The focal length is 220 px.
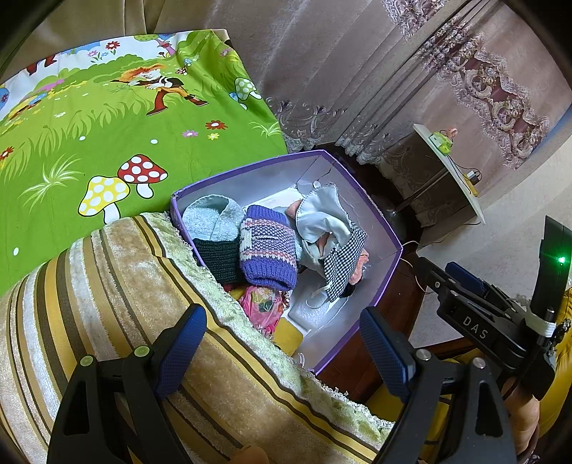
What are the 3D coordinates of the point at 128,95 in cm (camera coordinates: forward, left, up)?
(24.8, 27.2, 26.7)

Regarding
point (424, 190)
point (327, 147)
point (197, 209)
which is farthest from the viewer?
point (327, 147)

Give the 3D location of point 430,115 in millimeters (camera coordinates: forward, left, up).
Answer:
(1140, -1095, 968)

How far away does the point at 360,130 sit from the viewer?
1437mm

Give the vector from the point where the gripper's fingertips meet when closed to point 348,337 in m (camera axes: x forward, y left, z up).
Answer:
(0.095, -0.075, -0.068)

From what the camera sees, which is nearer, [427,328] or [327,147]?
[427,328]

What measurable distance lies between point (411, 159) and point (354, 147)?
1.601 ft

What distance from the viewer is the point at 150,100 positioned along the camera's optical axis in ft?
0.87

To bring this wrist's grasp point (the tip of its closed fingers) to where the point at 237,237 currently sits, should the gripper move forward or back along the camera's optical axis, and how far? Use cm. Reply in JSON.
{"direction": "forward", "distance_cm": 15.0}

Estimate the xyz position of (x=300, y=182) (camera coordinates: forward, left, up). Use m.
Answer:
(0.450, -0.039, 0.134)

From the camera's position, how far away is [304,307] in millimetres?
327

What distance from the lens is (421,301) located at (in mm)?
1252

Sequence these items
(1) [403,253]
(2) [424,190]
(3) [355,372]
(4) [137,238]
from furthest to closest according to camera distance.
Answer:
1. (1) [403,253]
2. (2) [424,190]
3. (3) [355,372]
4. (4) [137,238]

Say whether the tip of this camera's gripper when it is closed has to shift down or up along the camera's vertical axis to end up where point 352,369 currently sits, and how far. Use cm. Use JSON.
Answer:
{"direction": "down", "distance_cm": 53.6}

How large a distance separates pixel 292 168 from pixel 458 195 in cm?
165.9

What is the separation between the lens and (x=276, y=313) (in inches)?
10.67

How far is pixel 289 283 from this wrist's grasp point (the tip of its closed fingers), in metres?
0.12

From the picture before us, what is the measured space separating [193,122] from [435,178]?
1457mm

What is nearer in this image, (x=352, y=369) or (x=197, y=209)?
(x=197, y=209)

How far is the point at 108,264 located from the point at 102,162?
7.10 inches

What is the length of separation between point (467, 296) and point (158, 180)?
0.31 metres

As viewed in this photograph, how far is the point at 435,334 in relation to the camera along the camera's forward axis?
88.0 centimetres

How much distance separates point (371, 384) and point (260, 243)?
1.03 m

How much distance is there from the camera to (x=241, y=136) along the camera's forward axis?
0.31 metres

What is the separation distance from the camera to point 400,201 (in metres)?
1.70

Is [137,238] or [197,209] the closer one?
[137,238]

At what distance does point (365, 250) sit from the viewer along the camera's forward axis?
16.05 inches
